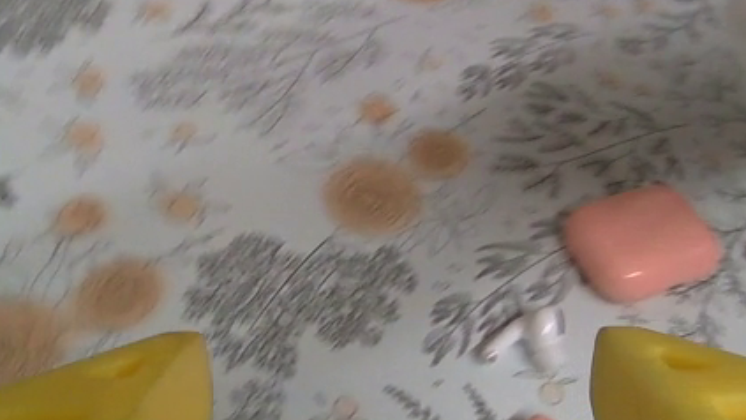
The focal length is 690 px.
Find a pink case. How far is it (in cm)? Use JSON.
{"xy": [639, 240], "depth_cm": 27.2}
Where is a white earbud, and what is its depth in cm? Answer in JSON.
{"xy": [524, 339], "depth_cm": 25.2}
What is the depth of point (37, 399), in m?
0.071
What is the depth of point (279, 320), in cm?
24.8
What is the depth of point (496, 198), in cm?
30.4
